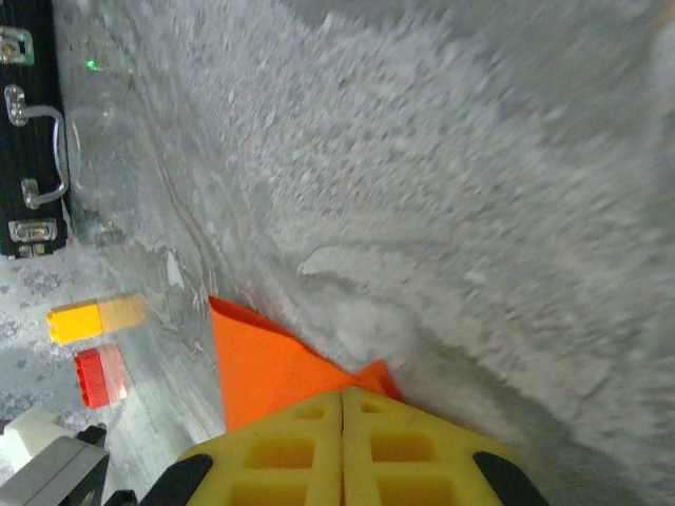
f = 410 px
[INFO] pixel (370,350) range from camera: 91 millimetres
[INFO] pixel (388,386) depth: 88 millimetres
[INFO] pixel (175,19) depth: 142 millimetres
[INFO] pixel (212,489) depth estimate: 56 millimetres
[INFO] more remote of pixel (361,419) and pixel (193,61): Pixel (193,61)
